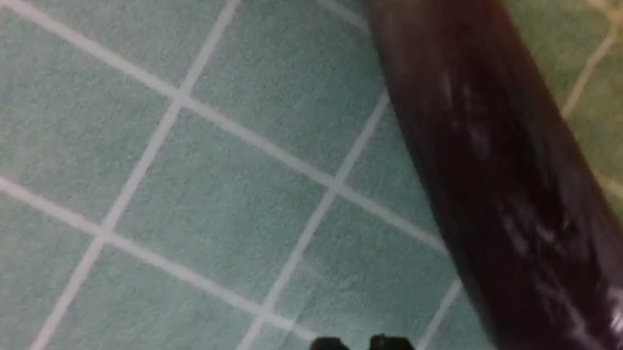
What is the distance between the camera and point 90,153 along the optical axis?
0.195 m

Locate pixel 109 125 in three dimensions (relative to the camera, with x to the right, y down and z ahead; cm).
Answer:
(-5.1, -1.2, 19.5)

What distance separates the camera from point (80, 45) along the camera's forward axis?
0.191 m

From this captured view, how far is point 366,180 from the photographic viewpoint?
20.9 centimetres

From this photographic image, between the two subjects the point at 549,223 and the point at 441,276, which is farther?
the point at 441,276

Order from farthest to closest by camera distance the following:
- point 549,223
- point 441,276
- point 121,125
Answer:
1. point 441,276
2. point 121,125
3. point 549,223

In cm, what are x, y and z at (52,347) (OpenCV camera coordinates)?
(-6.8, 4.6, 20.0)

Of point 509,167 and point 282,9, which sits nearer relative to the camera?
point 509,167

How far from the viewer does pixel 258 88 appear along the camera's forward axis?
20.0 centimetres

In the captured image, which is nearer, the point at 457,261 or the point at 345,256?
the point at 457,261

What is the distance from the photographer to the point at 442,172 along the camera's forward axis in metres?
0.179

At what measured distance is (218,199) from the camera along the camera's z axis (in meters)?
0.202

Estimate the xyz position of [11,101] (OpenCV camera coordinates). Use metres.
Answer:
(-0.073, -0.018, 0.190)

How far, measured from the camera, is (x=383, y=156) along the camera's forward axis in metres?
0.209

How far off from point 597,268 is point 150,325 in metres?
0.116

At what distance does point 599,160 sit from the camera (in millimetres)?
220

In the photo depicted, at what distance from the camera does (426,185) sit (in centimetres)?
18.9

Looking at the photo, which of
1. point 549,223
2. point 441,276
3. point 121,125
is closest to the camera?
point 549,223

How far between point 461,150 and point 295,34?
0.056 meters

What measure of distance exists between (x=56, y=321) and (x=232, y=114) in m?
0.071

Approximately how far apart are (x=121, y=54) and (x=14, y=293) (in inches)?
2.65

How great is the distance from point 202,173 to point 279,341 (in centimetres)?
5.2

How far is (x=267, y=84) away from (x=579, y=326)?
9.9 cm
